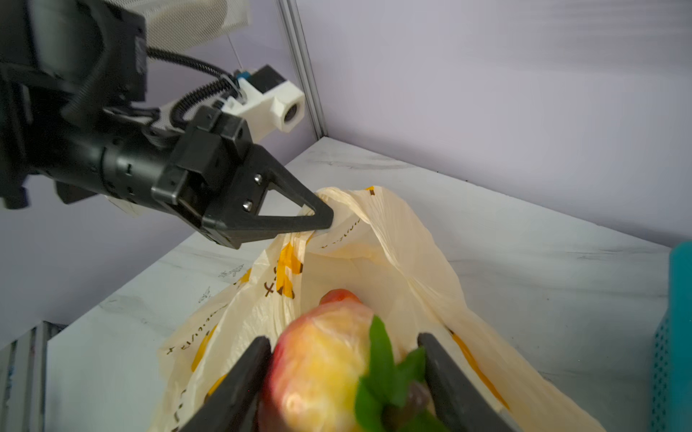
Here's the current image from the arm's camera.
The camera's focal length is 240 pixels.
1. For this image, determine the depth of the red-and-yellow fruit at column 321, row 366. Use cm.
6.6
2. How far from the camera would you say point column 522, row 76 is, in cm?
34.4
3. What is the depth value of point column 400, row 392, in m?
0.064
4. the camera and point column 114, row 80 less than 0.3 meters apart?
yes
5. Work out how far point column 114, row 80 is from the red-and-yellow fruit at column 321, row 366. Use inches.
8.0
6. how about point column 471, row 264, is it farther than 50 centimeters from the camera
no
